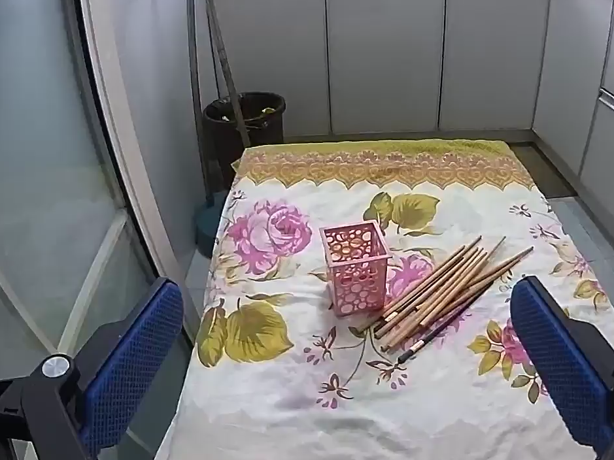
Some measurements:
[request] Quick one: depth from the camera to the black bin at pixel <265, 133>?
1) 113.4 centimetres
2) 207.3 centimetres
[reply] 1
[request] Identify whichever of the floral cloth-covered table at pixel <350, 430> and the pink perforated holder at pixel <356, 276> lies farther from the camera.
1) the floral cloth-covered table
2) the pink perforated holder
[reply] 2
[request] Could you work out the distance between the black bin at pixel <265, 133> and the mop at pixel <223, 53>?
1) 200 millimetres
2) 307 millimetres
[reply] 2
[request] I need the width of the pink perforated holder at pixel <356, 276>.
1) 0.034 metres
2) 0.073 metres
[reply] 2
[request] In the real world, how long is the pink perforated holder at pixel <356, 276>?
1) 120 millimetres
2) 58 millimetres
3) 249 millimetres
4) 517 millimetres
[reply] 1
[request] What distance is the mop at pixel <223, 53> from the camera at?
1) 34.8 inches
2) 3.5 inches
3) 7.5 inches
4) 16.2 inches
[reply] 1
